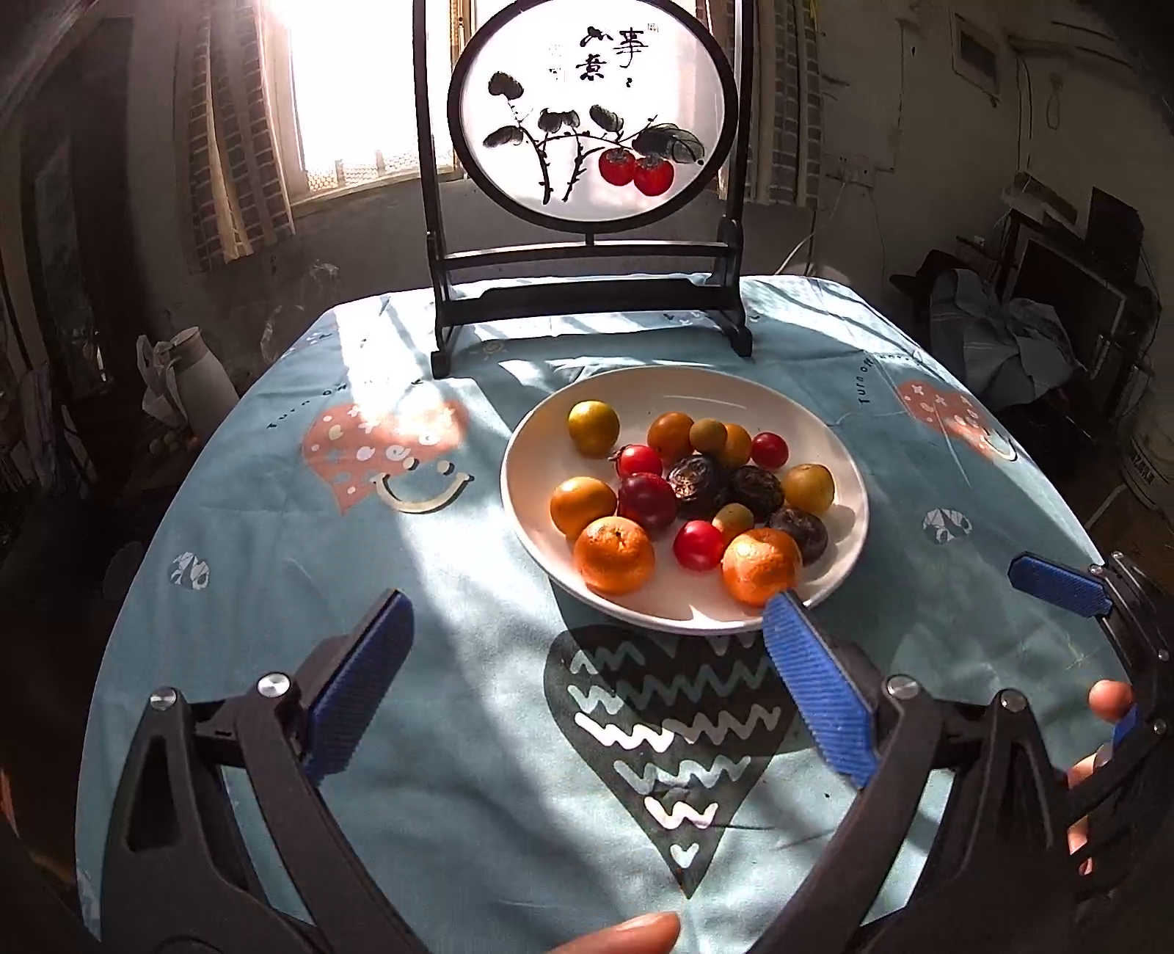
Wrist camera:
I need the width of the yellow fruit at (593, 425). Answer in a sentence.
The real width of the yellow fruit at (593, 425) is roughly 3.8 centimeters.
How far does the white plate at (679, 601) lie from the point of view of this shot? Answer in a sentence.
From the viewpoint of this photo, the white plate at (679, 601) is 24.8 centimeters away.
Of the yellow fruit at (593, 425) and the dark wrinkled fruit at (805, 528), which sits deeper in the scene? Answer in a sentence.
Between the yellow fruit at (593, 425) and the dark wrinkled fruit at (805, 528), the object deeper in the scene is the yellow fruit.
